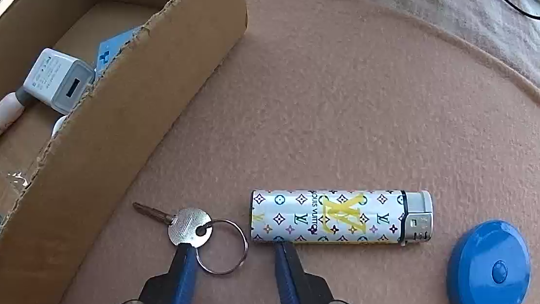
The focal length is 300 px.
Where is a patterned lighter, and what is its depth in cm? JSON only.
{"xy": [391, 217], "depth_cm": 11.4}
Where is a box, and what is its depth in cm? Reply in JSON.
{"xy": [145, 98], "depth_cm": 12.2}
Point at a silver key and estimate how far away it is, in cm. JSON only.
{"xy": [183, 223], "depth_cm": 13.8}
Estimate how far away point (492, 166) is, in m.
0.120
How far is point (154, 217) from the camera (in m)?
0.141
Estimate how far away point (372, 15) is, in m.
0.168
